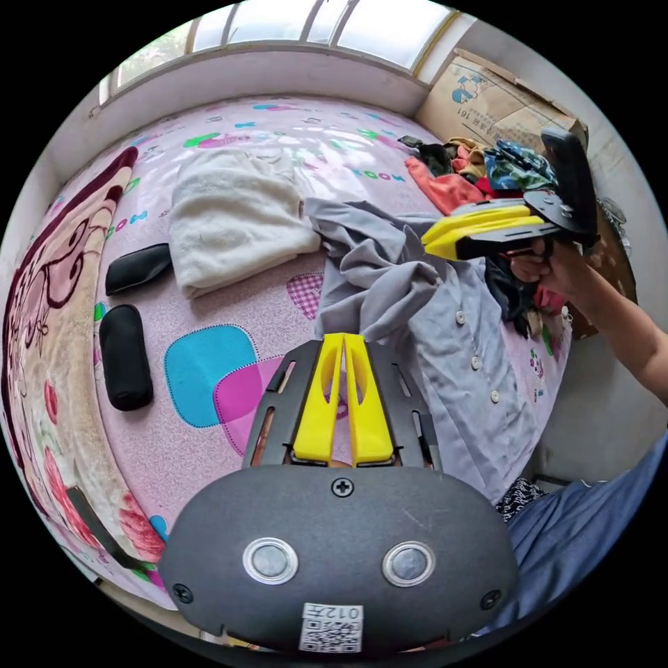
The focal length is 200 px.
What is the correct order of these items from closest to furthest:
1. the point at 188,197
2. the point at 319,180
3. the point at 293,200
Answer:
the point at 188,197
the point at 293,200
the point at 319,180

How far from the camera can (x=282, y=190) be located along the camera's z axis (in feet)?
0.88

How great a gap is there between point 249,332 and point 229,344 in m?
0.03

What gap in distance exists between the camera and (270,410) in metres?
0.08

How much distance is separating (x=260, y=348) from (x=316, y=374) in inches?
6.67

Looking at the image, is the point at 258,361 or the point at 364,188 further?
the point at 364,188

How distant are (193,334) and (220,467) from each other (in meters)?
0.17

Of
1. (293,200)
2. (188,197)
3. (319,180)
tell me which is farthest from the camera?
(319,180)

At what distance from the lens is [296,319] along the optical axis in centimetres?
25.6

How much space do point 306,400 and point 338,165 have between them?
570mm

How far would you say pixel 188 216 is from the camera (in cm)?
19.8

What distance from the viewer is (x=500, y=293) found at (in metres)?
0.39

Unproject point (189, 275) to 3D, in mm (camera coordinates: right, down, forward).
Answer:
(-183, -80, 195)

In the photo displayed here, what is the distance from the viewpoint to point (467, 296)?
339 millimetres

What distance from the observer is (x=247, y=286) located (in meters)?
0.25

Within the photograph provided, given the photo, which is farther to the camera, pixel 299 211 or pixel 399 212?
pixel 399 212

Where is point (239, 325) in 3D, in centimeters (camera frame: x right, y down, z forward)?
(-12.7, -1.7, 23.8)

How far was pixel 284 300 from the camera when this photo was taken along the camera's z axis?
258 millimetres

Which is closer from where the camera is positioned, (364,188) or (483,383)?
(483,383)

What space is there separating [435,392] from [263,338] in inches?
10.31

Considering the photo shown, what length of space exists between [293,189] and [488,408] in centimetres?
53.2

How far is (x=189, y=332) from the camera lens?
0.707ft

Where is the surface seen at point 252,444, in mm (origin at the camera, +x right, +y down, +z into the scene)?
(-31, 39, 63)
